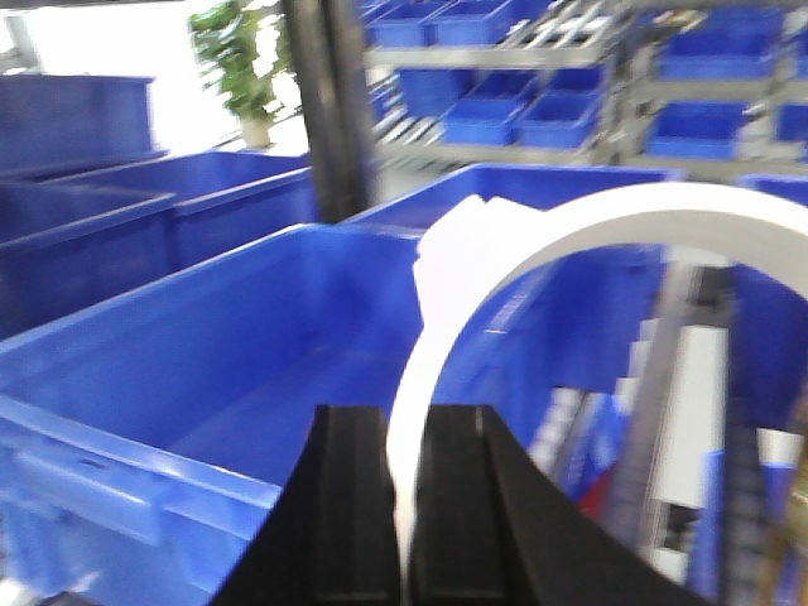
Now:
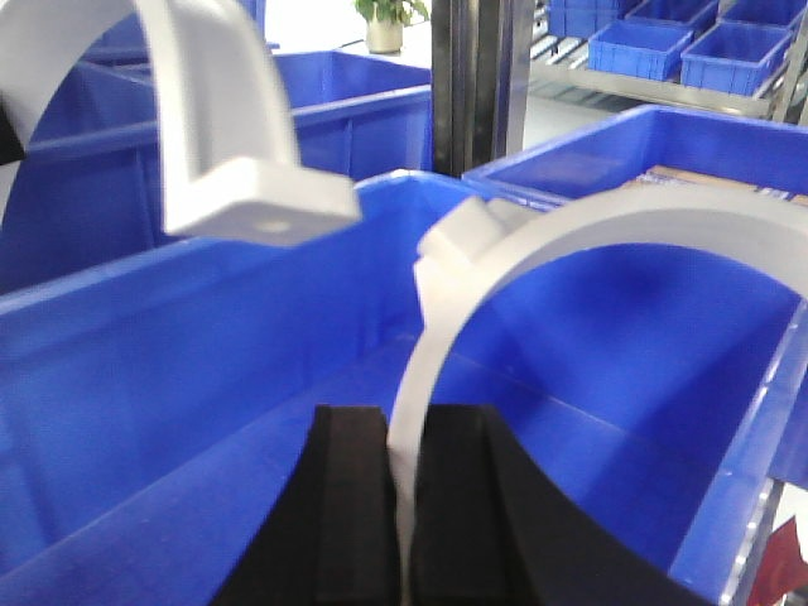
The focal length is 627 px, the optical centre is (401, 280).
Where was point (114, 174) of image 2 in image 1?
[72, 259]
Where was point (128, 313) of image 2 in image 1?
[124, 334]
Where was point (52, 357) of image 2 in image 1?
[79, 366]
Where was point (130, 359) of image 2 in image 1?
[127, 367]
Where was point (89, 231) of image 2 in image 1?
[55, 305]
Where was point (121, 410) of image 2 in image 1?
[123, 406]
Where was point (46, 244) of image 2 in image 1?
[24, 318]
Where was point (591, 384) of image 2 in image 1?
hidden
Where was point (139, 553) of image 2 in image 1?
hidden
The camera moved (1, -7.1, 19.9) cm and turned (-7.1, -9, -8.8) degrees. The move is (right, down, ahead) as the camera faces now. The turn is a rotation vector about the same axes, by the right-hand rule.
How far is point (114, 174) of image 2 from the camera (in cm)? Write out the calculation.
Same point in image 1: (72, 259)
Lens distortion: small
With the camera's turn undone = (72, 259) rotated by (7.1, 9, 8.8) degrees = (197, 144)
Shift in x = 197 - 114 = 83 px
Pixels from centre = 197 - 401 = -204 px
Depth = (focal length · move right - pixels from centre · move ahead) / shift = (627 · 1 - (-204) · 19.9) / 83 = (627 - (-4059.6)) / 83 = 4686.6 / 83 = 56.5 cm
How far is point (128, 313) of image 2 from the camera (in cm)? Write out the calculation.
Same point in image 1: (124, 334)
Lens distortion: small
With the camera's turn undone = (124, 334) rotated by (7.1, 9, 8.8) degrees = (236, 222)
Shift in x = 236 - 128 = 108 px
Pixels from centre = 236 - 401 = -165 px
Depth = (focal length · move right - pixels from centre · move ahead) / shift = (627 · 1 - (-165) · 19.9) / 108 = (627 - (-3283.5)) / 108 = 3910.5 / 108 = 36.2 cm
